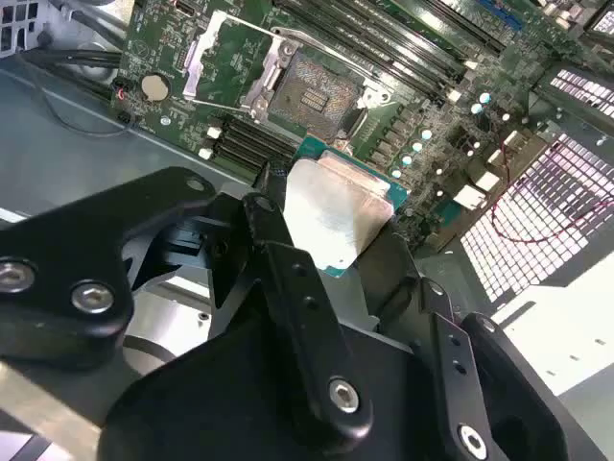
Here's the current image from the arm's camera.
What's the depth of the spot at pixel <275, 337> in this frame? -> 7.3 centimetres
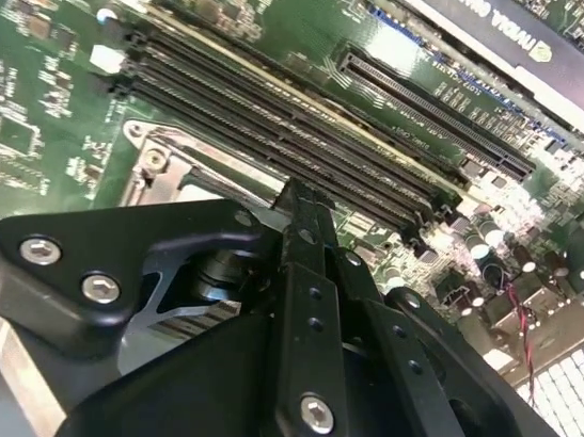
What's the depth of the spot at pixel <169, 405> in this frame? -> 5.9 centimetres
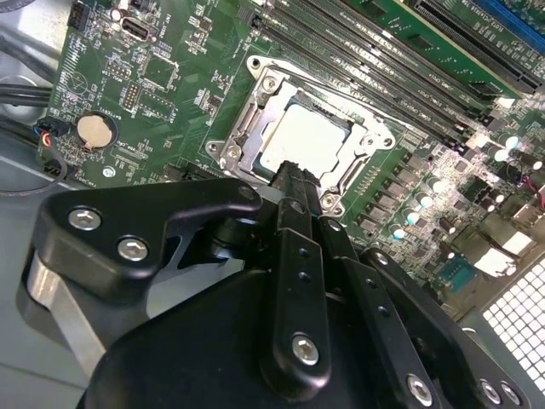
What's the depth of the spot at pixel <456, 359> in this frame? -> 8.4 centimetres
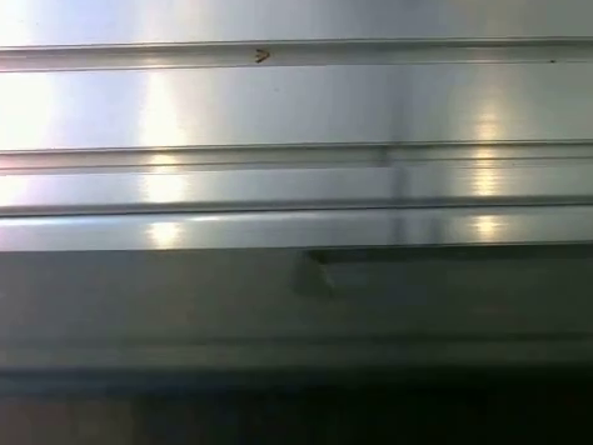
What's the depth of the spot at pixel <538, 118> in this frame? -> 21.1 centimetres
